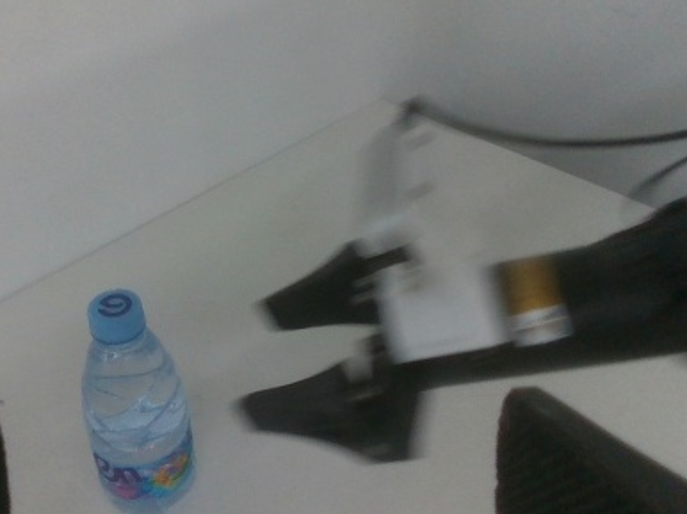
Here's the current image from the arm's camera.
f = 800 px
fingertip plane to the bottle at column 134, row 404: 31.3cm.
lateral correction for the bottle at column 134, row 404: Left.
